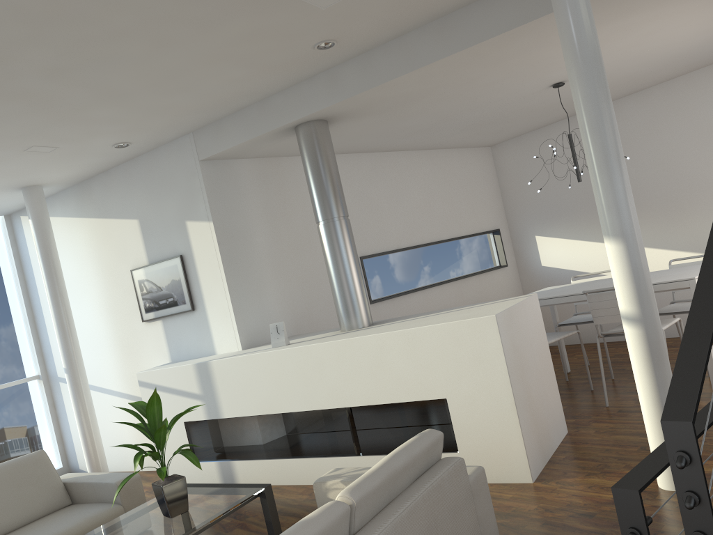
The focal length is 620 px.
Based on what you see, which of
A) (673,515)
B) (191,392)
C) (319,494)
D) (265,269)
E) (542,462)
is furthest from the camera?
(265,269)

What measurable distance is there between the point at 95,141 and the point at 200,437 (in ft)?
6.85

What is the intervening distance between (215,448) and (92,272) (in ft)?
6.36

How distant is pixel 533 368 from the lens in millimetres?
3323

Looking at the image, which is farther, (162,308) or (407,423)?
(162,308)

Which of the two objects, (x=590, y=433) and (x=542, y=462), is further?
(x=590, y=433)

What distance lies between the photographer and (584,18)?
2.56 meters

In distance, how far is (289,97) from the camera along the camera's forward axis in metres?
3.83

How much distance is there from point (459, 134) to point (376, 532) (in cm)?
432

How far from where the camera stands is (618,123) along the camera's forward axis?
18.3ft

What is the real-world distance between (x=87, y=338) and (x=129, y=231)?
1.11 meters

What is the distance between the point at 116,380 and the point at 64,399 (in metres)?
0.79

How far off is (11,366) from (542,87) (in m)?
4.95

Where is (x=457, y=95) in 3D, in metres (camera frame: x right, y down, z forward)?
(0.67, -1.25, 4.10)

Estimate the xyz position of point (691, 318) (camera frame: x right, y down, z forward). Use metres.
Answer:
(0.62, 0.06, 1.15)

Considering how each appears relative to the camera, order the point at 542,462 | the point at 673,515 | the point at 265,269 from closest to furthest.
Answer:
the point at 673,515, the point at 542,462, the point at 265,269

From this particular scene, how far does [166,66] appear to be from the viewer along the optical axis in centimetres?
308

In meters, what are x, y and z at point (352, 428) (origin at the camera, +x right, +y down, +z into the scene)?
(-0.02, 0.83, 3.54)

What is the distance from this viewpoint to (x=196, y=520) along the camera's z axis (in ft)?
8.93

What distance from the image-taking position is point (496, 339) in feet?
9.90

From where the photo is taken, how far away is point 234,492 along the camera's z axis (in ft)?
9.80

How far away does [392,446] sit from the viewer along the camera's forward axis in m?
3.42

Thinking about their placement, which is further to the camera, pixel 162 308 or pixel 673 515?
pixel 162 308
